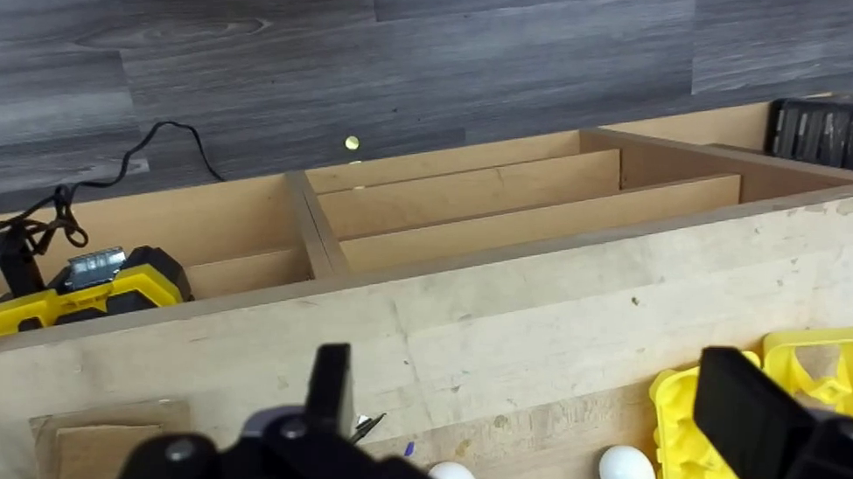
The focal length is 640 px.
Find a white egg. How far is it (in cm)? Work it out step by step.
Location: (625, 468)
Opposite edges: (599, 475), (654, 475)
Apparent span = 654 − 599 = 55 px
True span ≈ 4.9 cm
Depth = focal length × true span ÷ apparent span = 640 × 4.9 ÷ 55 = 57.0 cm
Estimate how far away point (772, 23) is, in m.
1.481
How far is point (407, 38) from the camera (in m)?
1.308
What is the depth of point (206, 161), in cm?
130.3
